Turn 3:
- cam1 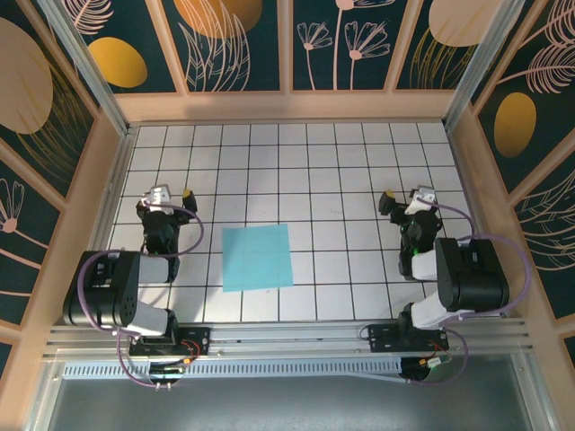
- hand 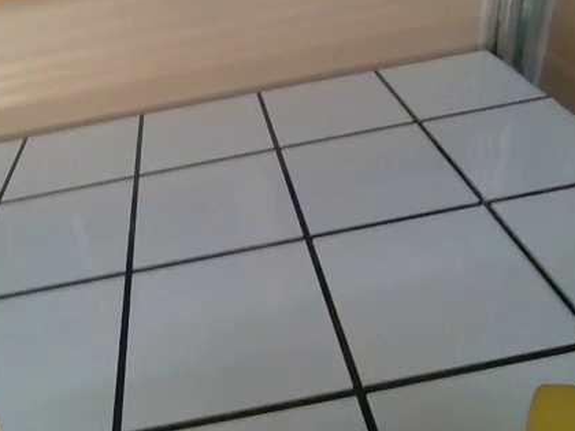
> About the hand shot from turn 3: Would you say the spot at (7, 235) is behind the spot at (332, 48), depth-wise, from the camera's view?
No
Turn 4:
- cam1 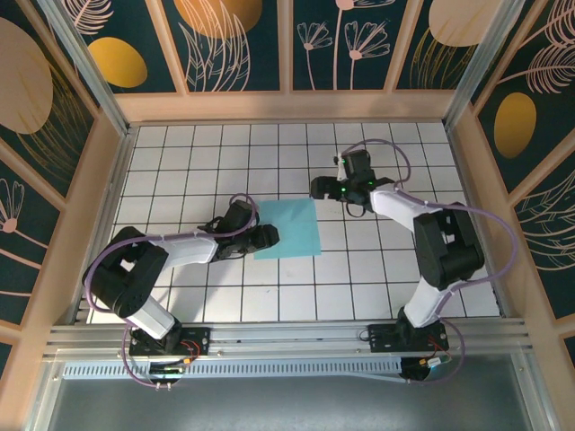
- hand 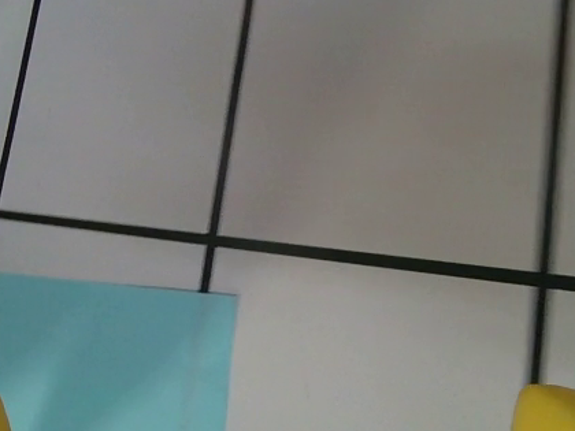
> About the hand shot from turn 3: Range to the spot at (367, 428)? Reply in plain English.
Maybe 207 mm.
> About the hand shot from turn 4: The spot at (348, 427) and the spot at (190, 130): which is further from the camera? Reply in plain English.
The spot at (190, 130) is the farther one.
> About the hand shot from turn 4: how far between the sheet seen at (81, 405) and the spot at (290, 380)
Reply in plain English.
Around 78 mm.
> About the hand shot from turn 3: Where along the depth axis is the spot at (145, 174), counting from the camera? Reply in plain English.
That's 372 mm.
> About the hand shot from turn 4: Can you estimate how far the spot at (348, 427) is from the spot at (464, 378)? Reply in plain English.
approx 36 mm
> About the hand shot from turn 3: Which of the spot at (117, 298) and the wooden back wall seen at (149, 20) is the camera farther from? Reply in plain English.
Looks like the wooden back wall seen at (149, 20).
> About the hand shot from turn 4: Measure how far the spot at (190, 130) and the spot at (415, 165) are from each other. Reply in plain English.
roughly 78 mm
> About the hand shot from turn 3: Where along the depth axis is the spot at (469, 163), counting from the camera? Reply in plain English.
The spot at (469, 163) sits about 342 mm away.
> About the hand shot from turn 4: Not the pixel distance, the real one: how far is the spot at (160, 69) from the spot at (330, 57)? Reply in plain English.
Around 64 mm.
